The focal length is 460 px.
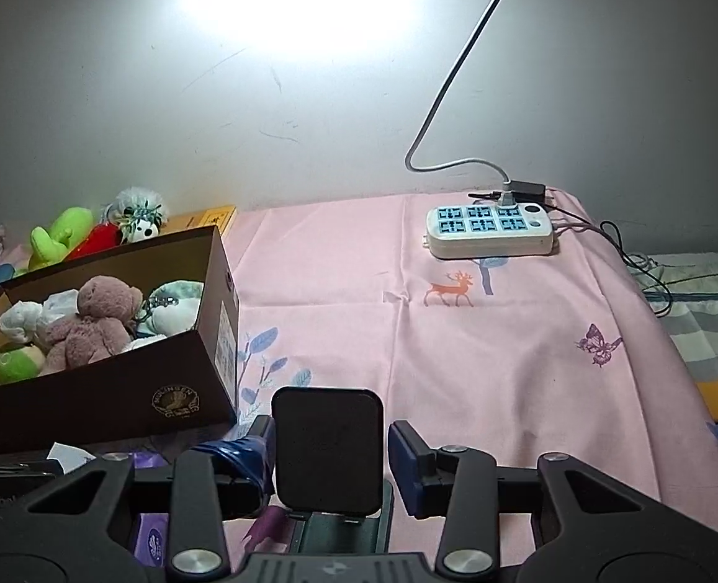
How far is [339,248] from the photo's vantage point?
658 mm

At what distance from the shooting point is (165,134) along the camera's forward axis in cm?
71.6

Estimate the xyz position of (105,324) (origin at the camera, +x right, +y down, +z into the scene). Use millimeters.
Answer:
(-259, 32, 423)

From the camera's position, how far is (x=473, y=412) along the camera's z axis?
394 millimetres

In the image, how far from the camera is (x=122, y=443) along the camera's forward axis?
401 mm

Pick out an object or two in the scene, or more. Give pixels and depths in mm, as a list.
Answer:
- green stand [344, 531]: 313 mm
- dark phone [328, 448]: 278 mm

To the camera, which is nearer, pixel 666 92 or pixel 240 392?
pixel 240 392

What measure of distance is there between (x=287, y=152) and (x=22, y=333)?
0.497 meters

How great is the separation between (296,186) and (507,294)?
415mm

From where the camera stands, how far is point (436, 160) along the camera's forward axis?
74.3 centimetres

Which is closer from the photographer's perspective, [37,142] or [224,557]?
[224,557]

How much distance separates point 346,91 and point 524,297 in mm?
416

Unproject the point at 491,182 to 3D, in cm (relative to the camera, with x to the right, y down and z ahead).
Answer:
(22.7, -18.8, 75.8)

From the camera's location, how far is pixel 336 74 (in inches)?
26.20

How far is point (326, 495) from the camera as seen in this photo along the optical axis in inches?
10.92

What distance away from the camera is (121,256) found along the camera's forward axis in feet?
1.690

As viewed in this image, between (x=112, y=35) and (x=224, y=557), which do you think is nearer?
(x=224, y=557)

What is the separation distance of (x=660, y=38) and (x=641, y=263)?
420 millimetres
